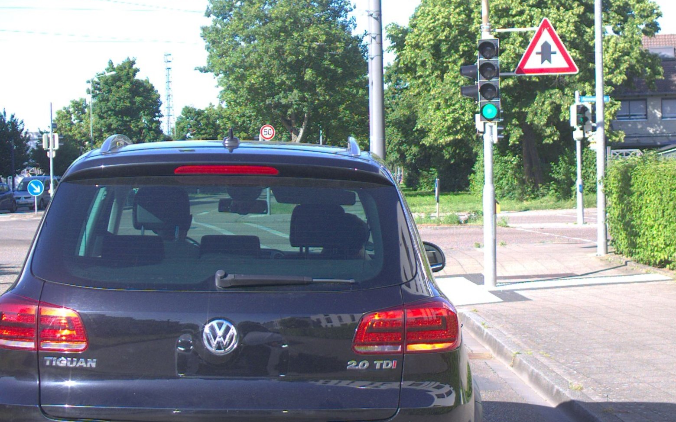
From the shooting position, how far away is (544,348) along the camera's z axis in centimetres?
1240

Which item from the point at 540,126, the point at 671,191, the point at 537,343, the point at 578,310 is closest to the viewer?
the point at 537,343

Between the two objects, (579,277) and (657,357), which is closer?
(657,357)

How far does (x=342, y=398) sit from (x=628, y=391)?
556cm

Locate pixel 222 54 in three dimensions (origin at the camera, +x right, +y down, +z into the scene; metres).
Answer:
(-5.37, -7.23, 68.94)

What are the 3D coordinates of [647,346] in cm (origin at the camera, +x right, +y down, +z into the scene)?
(254, 111, 1226)

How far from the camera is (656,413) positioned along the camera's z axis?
900 centimetres

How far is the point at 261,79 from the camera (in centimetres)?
6694

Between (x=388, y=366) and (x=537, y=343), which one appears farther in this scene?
(x=537, y=343)

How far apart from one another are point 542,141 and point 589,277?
31.7 meters

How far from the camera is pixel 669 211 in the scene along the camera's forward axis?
66.3ft

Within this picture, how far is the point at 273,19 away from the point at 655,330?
180ft

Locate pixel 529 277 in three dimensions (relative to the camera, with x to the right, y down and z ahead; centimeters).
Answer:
(274, 94, 2124)

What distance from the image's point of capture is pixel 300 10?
65960 mm

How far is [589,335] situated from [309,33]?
176ft

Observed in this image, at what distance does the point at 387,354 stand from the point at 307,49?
62022 millimetres

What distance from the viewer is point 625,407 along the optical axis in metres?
9.35

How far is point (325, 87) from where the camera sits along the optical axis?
70.2 m

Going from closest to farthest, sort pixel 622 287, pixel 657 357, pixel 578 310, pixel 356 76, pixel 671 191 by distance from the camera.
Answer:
1. pixel 657 357
2. pixel 578 310
3. pixel 622 287
4. pixel 671 191
5. pixel 356 76

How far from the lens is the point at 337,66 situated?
66928 millimetres

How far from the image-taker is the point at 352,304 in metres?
4.79

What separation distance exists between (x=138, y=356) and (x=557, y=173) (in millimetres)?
49339

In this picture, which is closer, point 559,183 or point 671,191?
point 671,191
